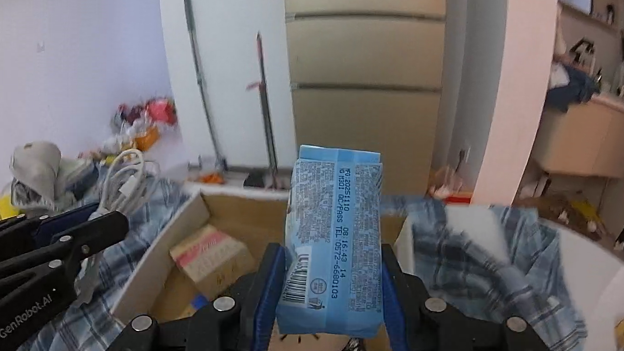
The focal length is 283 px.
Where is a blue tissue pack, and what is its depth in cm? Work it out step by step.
Location: (334, 234)
Endpoints: (286, 238), (380, 244)
Span in the image = √((380 − 286)² + (244 − 238)²) = 94 px
Actual span ≈ 3.8 cm
Distance = focal length × actual span / span in the image = 283 × 3.8 / 94 = 11.4 cm
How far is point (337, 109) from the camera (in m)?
0.962
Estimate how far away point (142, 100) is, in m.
2.600
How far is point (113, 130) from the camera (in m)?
2.264
